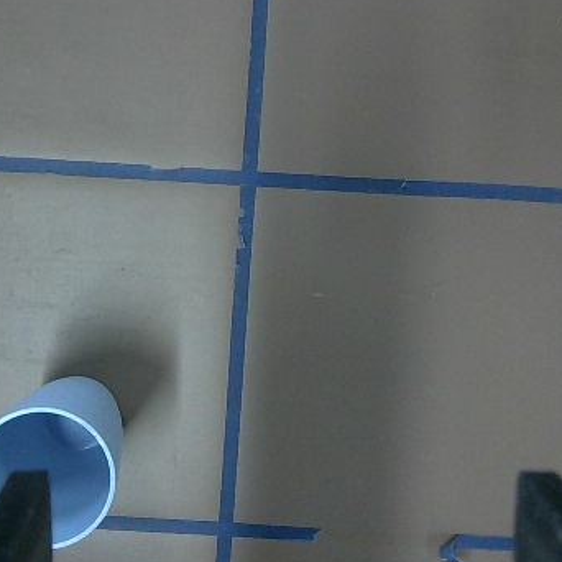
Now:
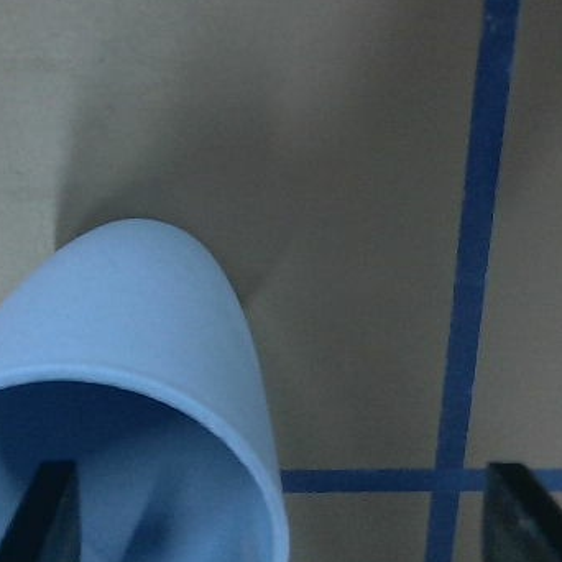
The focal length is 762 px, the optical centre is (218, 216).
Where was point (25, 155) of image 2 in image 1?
[33, 343]
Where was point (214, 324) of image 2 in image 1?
[104, 415]
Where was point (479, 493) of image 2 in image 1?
[241, 538]
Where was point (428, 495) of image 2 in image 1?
[216, 537]
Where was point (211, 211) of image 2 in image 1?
[114, 375]
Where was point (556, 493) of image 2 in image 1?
[281, 539]
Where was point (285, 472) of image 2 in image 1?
[143, 519]
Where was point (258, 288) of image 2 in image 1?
[134, 415]
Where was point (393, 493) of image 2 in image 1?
[199, 536]
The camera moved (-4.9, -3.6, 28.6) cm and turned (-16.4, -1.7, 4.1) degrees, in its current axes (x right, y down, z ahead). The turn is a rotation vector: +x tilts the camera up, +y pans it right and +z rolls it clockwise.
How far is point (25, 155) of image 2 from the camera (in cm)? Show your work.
In image 1: (33, 343)
Lens distortion: small
Corrected for the turn = (33, 343) rotated by (16.4, 1.7, -4.1) degrees = (60, 135)
Parallax in x = 60 - 25 = 35 px
Pixels from centre = 60 - 218 = -158 px
Depth = (focal length * move right - pixels from centre * move ahead) / parallax = (762 * (-4.9) - (-158) * 28.6) / 35 = (-3733.8 - (-4518.8)) / 35 = 785 / 35 = 22.4 cm
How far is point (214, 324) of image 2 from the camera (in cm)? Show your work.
In image 1: (104, 415)
Lens distortion: small
Corrected for the turn = (104, 415) rotated by (16.4, 1.7, -4.1) degrees = (137, 199)
Parallax in y = 199 - 324 = -125 px
Pixels from centre = 199 - 216 = -17 px
Depth = (focal length * move down - pixels from centre * move ahead) / parallax = (762 * (-3.6) - (-17) * 28.6) / (-125) = (-2743.2 - (-486.2)) / (-125) = -2257 / (-125) = 18.1 cm
